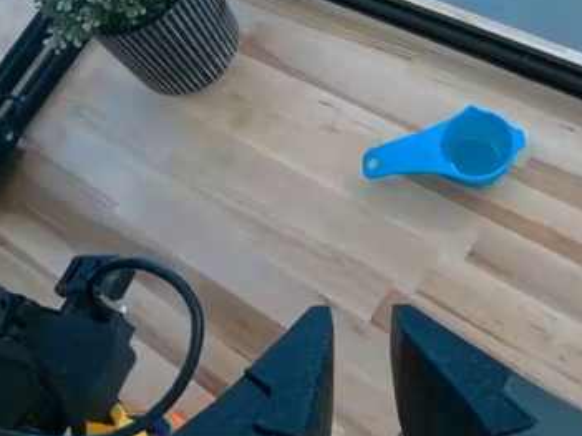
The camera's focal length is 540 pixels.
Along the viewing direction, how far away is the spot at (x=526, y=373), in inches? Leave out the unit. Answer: 16.8
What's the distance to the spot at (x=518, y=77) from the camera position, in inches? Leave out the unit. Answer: 19.9
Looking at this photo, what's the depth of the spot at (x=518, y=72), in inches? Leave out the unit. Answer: 19.9
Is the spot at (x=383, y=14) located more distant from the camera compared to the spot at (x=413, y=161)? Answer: Yes.
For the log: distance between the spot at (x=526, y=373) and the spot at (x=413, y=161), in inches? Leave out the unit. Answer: 8.0
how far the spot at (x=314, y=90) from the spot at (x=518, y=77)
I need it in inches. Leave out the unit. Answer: 7.9
